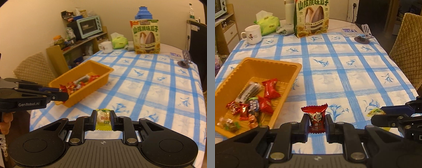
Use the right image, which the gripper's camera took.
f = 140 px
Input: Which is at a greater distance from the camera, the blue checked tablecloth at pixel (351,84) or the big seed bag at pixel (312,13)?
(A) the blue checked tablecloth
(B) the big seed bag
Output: B
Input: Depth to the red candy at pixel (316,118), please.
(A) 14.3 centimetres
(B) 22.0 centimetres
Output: A
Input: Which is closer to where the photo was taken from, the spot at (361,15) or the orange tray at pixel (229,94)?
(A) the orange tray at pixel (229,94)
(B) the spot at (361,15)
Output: A
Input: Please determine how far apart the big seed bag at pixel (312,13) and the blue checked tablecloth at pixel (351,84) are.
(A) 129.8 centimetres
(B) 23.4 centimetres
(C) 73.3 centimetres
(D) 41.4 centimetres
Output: D
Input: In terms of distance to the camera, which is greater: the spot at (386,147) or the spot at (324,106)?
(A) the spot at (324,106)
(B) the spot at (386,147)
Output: A
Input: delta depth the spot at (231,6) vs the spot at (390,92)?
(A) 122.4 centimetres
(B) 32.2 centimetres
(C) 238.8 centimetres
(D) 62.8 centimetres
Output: D
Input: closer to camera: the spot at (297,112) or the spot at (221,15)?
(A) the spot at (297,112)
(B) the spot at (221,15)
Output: A
